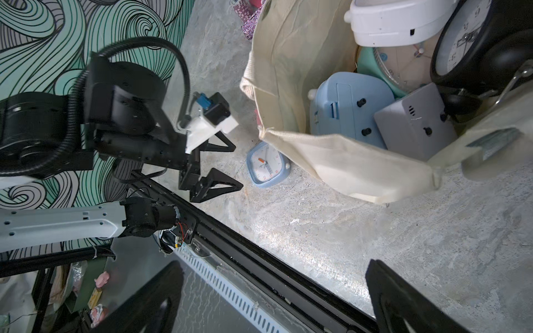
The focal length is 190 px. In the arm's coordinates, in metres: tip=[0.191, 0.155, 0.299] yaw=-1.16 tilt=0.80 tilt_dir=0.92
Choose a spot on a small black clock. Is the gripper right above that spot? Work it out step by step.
Small black clock: at (484, 21)
Where the gripper would land: (341, 225)
Error right in the picture: about 0.141 m
Error up in the picture: about 0.166 m
Picture right, in the arm's axes = (cos(yaw), sin(yaw)) = (cos(-1.16), sin(-1.16)) = (0.399, -0.917)
Picture up, in the arm's axes = (-sin(yaw), cos(yaw)) = (0.917, 0.399)
Move = error right * picture right + error up * picture up = 0.141 * (0.399, -0.917) + 0.166 * (0.917, 0.399) = (0.208, -0.063) m
Goal = tip + move = (0.191, 0.155) + (0.208, -0.063) = (0.399, 0.092) m
Distance to move = sqrt(0.208^2 + (-0.063)^2) = 0.217 m
Lined up (within 0.02 m)? 0.217 >= 0.02, so no
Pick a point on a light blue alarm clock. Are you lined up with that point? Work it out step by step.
Light blue alarm clock: at (269, 165)
Where the gripper would land: (341, 225)
Error right in the picture: about -0.142 m
Error up in the picture: about 0.115 m
Picture right, in the arm's axes = (cos(yaw), sin(yaw)) = (cos(-1.16), sin(-1.16)) = (0.399, -0.917)
Picture up, in the arm's axes = (-sin(yaw), cos(yaw)) = (0.917, 0.399)
Move = error right * picture right + error up * picture up = -0.142 * (0.399, -0.917) + 0.115 * (0.917, 0.399) = (0.049, 0.176) m
Goal = tip + move = (0.191, 0.155) + (0.049, 0.176) = (0.240, 0.331) m
Distance to move = sqrt(0.049^2 + 0.176^2) = 0.183 m
Lined up (within 0.02 m)? 0.183 >= 0.02, so no
